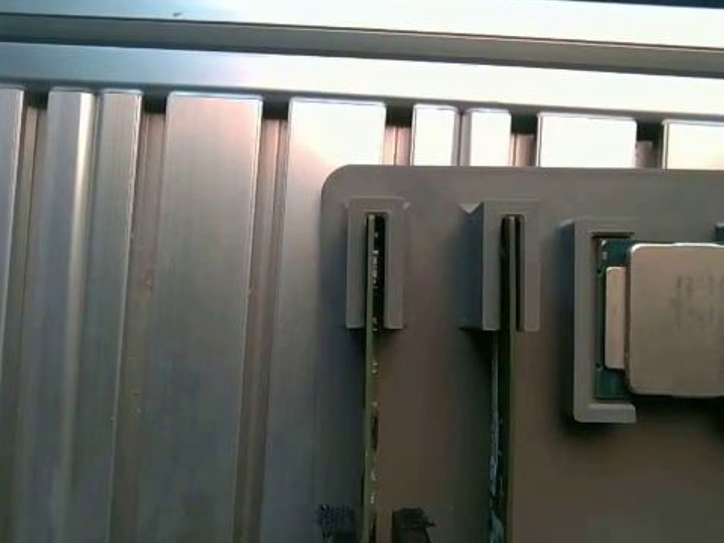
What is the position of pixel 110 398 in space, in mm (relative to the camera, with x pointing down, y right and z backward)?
(41, -81, -186)

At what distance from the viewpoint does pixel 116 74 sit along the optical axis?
0.635 ft

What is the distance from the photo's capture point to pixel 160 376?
0.187 m

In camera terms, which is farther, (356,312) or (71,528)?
(71,528)

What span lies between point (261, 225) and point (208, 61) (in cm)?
5.7

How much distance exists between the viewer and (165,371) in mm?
187

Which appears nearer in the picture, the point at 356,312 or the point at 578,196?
the point at 356,312

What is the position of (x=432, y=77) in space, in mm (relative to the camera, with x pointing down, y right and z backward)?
(-62, 23, -195)

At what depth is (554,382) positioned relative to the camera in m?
0.179

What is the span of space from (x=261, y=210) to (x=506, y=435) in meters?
0.101

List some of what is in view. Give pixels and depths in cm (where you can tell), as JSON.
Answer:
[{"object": "counter", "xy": [91, 376], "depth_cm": 18.7}, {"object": "gray holder", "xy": [466, 454], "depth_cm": 17.8}, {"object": "CPU", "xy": [697, 319], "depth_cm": 16.6}, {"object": "ram", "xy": [376, 376]}]

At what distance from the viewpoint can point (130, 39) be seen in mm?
197

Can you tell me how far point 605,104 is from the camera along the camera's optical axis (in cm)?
19.4

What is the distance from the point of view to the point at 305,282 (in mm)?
187

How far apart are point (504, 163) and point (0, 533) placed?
201mm

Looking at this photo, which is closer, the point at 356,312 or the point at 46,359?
the point at 356,312

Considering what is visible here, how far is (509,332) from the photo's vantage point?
0.155 meters

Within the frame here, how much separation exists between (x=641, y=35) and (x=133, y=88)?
6.54 inches
